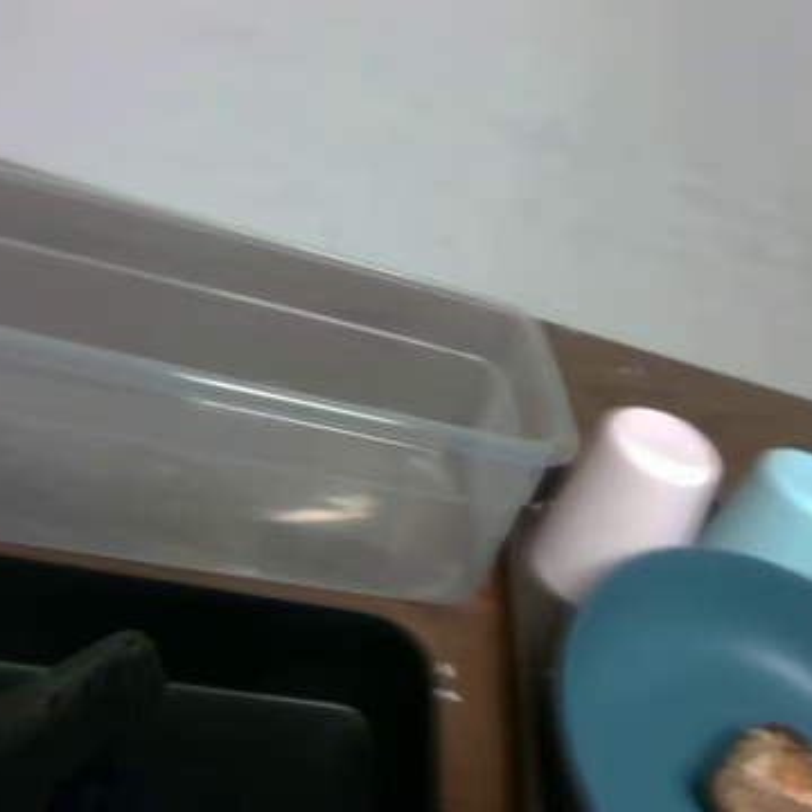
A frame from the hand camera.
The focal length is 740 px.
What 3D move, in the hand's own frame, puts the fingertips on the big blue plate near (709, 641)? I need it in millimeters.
Shift 94 mm right, 178 mm down and 190 mm forward.
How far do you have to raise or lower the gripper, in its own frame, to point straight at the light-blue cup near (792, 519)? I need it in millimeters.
Move the gripper 127 mm down.
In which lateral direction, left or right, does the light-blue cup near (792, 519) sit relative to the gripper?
Right, that's it.
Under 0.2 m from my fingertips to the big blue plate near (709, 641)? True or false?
false
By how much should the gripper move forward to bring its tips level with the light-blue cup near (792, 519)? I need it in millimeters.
Still 217 mm.
